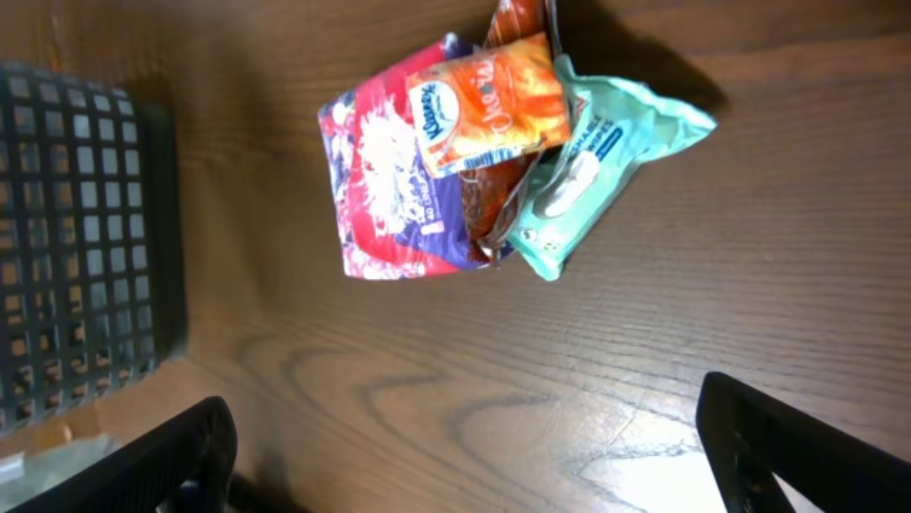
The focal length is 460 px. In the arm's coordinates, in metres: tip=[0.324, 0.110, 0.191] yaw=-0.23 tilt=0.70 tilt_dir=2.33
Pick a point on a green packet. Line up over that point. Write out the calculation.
Green packet: pixel (636, 127)
Where the gripper would land: (656, 298)
Error right in the image ≈ -0.003 m
Error up in the image ≈ 0.088 m
Image right, in the arm's axes = (cos(yaw), sin(yaw)) = (cos(-0.23), sin(-0.23)) = (0.974, -0.228)
Image up, in the arm's axes = (-sin(yaw), cos(yaw)) = (0.228, 0.974)
Move = error right * image right + error up * image up = -0.003 * (0.974, -0.228) + 0.088 * (0.228, 0.974) = (0.017, 0.086) m
Target = tip + move = (0.324, 0.110) + (0.017, 0.086) = (0.341, 0.196) m
Length of the move = sqrt(0.017^2 + 0.086^2) = 0.088 m
Lined up before the move (within 0.02 m)? 0.088 >= 0.02, so no
